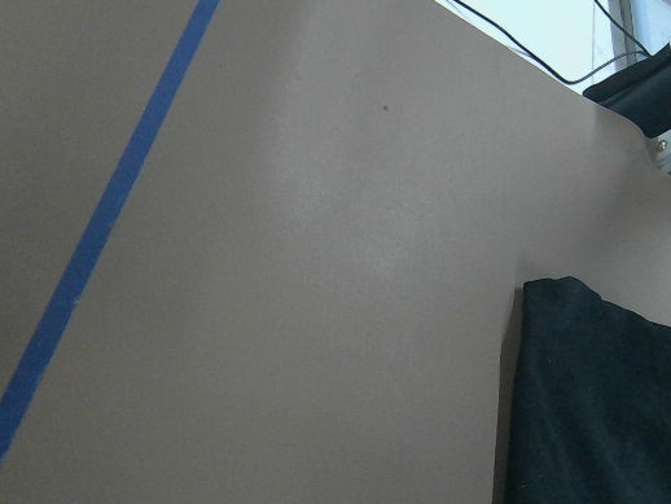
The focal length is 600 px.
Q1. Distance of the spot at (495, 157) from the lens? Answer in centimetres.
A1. 41.1 centimetres or so.

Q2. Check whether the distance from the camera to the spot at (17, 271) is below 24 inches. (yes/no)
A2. Yes.

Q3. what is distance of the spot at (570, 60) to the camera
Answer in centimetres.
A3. It's roughly 68.3 centimetres from the lens.

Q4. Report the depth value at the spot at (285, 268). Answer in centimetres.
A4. Approximately 31.0 centimetres.

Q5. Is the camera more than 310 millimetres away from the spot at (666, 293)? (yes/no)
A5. Yes.

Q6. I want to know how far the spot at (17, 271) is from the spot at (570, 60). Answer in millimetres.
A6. 629 millimetres

